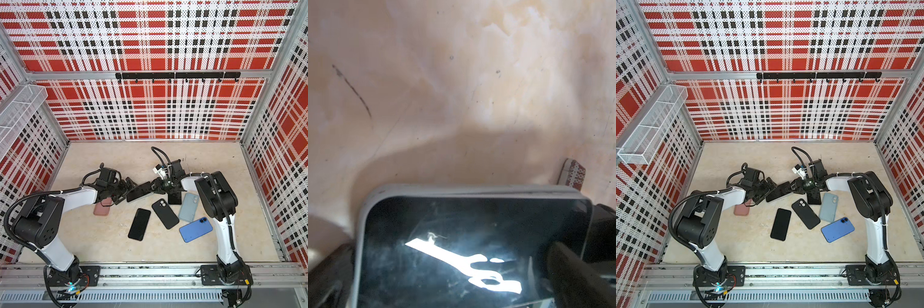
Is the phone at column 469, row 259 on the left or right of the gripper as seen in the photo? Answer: Should be right.
